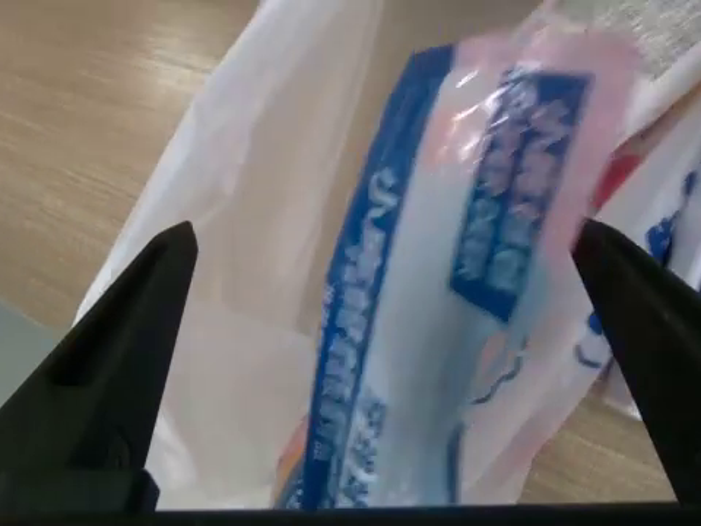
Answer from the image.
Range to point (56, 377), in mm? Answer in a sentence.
Point (56, 377) sits 79 millimeters from the camera.
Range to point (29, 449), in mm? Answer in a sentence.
Point (29, 449) sits 67 millimeters from the camera.
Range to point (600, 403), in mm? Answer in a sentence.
Point (600, 403) sits 222 millimeters from the camera.
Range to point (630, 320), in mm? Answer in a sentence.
Point (630, 320) sits 100 millimeters from the camera.
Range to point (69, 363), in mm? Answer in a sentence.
Point (69, 363) sits 80 millimeters from the camera.
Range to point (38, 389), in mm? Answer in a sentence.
Point (38, 389) sits 76 millimeters from the camera.
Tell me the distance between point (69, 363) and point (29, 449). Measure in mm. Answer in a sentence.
The estimated distance from point (29, 449) to point (69, 363) is 17 millimeters.
